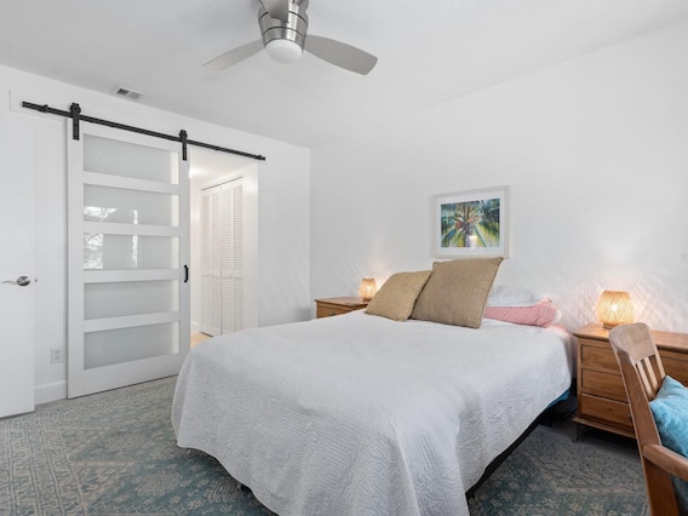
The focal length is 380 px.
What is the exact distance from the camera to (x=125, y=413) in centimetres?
266

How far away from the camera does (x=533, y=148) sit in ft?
9.57

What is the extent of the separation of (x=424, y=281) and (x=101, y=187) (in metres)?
2.84

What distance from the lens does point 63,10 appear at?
2141 mm

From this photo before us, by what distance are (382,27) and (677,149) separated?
1.93m

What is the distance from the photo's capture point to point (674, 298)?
2.32 m

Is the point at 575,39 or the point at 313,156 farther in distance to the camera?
the point at 313,156

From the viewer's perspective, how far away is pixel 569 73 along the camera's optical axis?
273 cm

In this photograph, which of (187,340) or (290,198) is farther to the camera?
(290,198)

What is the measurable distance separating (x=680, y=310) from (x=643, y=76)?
1.48 metres

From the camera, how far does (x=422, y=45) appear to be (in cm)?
247

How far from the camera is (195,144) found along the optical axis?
3771 mm

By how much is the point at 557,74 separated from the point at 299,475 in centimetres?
307

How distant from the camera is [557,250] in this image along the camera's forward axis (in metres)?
2.79

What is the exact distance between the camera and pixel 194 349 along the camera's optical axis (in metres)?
2.07

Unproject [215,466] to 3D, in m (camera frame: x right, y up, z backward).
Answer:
(-0.68, -1.09, -1.98)

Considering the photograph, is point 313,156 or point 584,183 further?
point 313,156

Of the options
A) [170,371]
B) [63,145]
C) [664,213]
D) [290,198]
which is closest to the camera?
[664,213]

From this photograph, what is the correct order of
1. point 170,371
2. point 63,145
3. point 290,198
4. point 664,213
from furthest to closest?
1. point 290,198
2. point 170,371
3. point 63,145
4. point 664,213

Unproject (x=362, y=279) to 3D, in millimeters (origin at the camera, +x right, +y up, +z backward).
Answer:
(199, -228, -4081)

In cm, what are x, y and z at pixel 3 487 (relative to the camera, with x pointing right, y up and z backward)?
(-164, -110, -180)

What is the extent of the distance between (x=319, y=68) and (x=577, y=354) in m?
2.63

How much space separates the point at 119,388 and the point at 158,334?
1.77 feet
